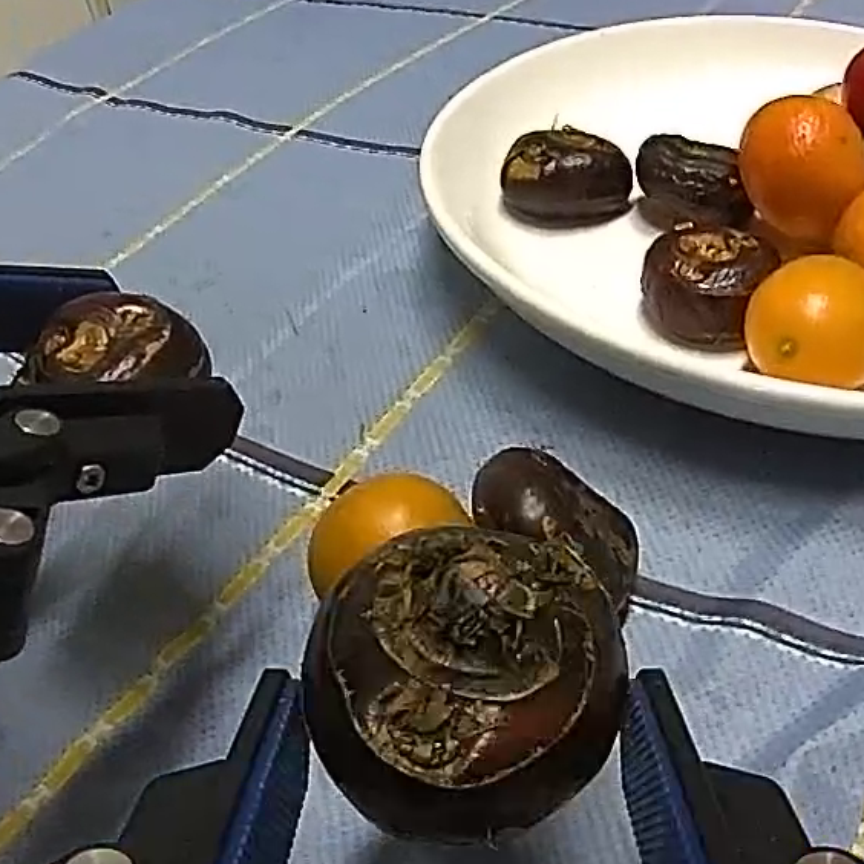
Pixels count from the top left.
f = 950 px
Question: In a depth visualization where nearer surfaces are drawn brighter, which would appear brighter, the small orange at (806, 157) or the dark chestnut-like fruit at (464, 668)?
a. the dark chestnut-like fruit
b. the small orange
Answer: a. the dark chestnut-like fruit

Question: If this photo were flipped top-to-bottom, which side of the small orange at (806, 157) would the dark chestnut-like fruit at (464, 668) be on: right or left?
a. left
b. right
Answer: a. left

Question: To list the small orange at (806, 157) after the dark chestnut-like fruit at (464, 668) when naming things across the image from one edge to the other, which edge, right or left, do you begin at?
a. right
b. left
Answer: b. left

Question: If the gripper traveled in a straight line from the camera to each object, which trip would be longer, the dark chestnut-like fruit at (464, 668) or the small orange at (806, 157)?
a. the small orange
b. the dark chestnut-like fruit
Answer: a. the small orange

